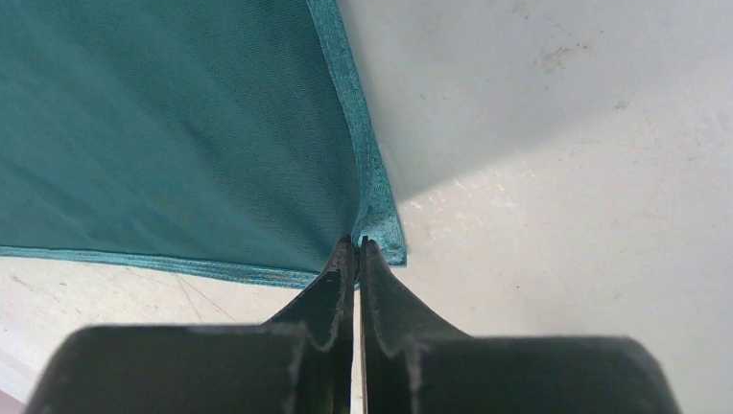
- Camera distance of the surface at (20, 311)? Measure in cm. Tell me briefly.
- Seen from the camera, the surface at (20, 311) lies at a depth of 37 cm.
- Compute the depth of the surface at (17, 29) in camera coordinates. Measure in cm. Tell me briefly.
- Looking through the camera, the surface at (17, 29) is about 15 cm away.
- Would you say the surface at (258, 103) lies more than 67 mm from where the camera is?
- Yep
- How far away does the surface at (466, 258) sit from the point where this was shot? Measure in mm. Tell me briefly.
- From the lens, the surface at (466, 258) is about 158 mm away.
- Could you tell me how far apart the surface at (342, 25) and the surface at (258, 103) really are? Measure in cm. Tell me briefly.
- distance from the surface at (342, 25) to the surface at (258, 103) is roughly 4 cm
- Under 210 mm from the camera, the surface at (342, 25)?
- Yep
